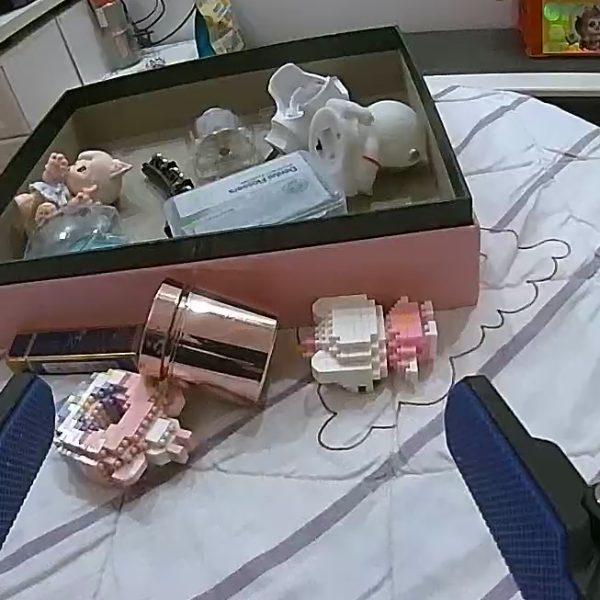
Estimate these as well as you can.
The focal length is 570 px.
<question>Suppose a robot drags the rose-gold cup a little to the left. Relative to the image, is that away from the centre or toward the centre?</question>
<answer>Away from the centre</answer>
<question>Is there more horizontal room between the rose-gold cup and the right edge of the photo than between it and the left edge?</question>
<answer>Yes</answer>
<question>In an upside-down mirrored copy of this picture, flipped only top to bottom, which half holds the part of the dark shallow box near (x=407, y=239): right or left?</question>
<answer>Right</answer>
